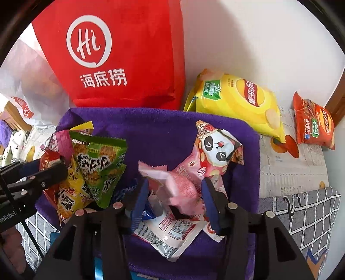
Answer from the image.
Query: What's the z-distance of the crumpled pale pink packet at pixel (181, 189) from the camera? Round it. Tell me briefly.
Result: About 4 inches.
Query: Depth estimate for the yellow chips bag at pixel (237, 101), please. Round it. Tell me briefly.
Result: Approximately 7 inches.
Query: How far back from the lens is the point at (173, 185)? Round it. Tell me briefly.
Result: About 5 inches.
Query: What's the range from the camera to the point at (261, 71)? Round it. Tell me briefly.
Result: I'd say 8 inches.
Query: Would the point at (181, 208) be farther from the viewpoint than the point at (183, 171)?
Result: no
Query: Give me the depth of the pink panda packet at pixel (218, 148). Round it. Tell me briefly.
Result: I'd estimate 5 inches.
